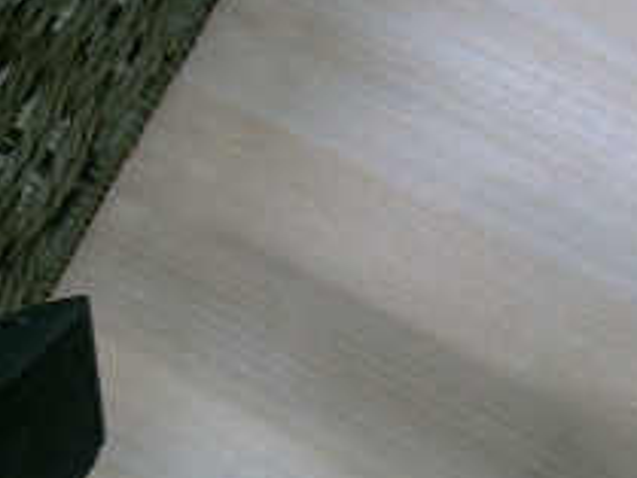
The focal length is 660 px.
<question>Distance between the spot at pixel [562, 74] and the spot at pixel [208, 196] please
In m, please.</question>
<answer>approx. 0.082 metres</answer>
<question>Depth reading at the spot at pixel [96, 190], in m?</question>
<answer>approx. 0.152 metres</answer>
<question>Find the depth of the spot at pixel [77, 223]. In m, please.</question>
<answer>approx. 0.151 metres</answer>
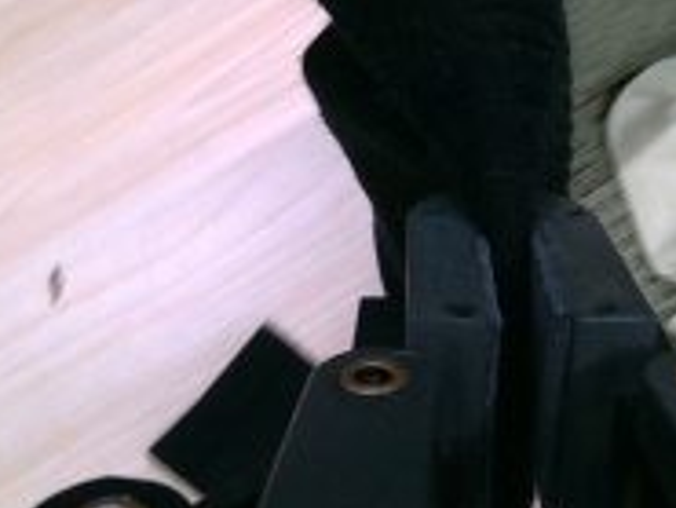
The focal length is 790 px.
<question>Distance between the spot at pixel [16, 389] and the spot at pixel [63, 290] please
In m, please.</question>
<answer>approx. 0.046 metres</answer>
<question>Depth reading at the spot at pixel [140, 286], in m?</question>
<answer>approx. 0.363 metres</answer>
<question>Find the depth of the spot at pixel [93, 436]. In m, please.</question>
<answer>approx. 0.349 metres</answer>
